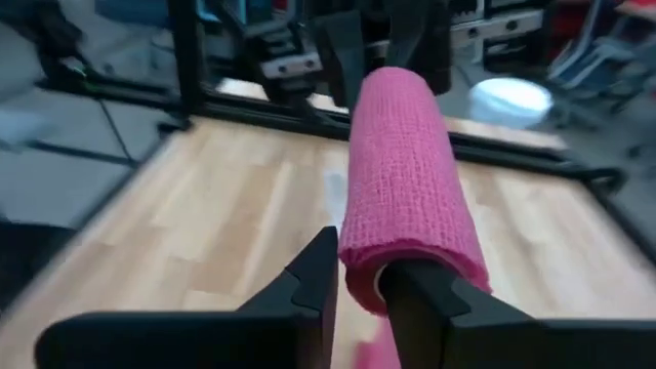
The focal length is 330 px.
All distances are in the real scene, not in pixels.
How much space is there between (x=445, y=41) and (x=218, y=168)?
0.382m

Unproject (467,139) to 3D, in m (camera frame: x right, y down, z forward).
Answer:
(0.266, -0.087, 0.635)

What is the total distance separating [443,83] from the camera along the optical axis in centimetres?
20.5

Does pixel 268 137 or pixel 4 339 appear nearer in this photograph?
pixel 4 339

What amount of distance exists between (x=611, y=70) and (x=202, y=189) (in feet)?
12.170

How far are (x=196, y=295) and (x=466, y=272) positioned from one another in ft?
1.010

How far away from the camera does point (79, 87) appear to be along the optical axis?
1.949 ft

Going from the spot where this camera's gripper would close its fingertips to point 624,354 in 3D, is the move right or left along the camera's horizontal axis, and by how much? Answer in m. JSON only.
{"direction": "right", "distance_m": 0.022}

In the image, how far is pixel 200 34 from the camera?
52.2 centimetres

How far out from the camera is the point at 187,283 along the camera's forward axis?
33.6cm

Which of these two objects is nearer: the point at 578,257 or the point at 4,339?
the point at 4,339

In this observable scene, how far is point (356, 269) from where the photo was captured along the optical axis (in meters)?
0.086

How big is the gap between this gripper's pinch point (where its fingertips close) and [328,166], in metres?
0.425

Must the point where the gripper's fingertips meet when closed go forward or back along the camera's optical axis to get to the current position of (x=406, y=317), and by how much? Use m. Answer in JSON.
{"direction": "back", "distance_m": 0.030}

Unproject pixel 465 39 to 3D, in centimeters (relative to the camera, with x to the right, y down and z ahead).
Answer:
(8.3, -8.8, 20.0)

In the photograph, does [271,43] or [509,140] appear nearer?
[271,43]

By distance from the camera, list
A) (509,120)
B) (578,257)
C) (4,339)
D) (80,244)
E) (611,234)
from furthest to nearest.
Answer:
(509,120) > (611,234) > (578,257) > (80,244) > (4,339)

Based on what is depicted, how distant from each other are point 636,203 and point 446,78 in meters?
2.651

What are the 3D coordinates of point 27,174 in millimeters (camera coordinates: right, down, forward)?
(-1426, -49, 1546)

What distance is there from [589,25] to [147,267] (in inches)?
151.94

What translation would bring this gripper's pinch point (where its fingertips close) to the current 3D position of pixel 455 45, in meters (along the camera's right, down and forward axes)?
(0.067, -0.104, 0.094)

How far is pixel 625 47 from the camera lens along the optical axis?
2.773m

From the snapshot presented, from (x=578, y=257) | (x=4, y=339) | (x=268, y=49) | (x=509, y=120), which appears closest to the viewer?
(x=268, y=49)

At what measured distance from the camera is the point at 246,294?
0.335 m

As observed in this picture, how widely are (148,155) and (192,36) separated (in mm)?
197

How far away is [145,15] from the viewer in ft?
7.825

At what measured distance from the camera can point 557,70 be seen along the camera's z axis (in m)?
2.893
